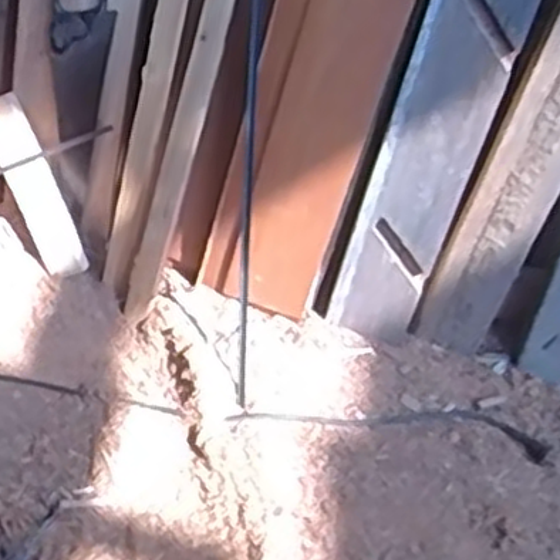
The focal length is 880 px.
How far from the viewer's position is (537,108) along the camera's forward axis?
4.229 ft

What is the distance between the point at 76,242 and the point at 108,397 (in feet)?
0.914

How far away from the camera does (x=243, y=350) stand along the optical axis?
1.451 meters

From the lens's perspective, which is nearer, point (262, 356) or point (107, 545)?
point (107, 545)

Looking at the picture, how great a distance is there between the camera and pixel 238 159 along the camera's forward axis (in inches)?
53.03

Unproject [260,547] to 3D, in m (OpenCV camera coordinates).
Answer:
(-0.032, 0.369, 1.293)

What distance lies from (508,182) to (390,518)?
1.695ft

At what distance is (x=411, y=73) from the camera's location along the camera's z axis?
4.029 ft

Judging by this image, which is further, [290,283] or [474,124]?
[290,283]

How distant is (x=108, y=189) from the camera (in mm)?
1453

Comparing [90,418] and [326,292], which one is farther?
[326,292]

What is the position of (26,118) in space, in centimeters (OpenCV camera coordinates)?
(-42.4, -26.8, 141.9)

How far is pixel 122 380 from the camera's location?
4.585 feet

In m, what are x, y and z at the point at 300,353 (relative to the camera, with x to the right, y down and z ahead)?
(0.029, 0.116, 1.487)

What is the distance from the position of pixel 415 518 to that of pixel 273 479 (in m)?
0.213

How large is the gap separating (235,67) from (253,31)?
2.49 inches

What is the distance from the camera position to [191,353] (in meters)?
1.403

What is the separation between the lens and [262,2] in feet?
3.975

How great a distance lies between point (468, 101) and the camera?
1247 mm

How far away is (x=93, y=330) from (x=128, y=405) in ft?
0.503

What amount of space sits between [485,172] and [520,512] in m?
0.505
